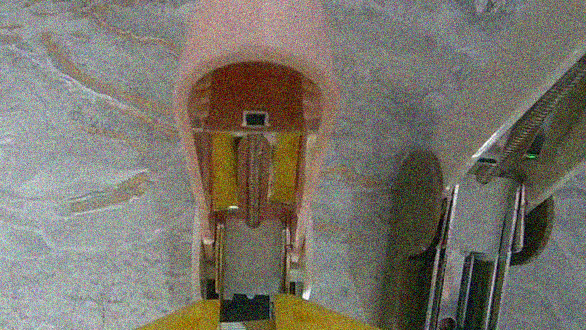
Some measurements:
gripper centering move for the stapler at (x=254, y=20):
Right: 0.000 metres / up: 0.065 metres
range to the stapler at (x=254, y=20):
0.050 metres
